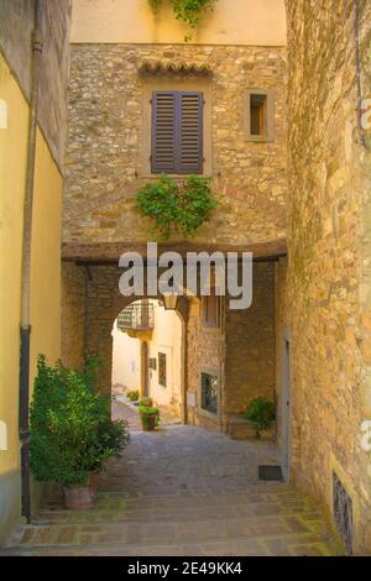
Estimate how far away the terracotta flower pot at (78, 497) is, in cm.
497.5
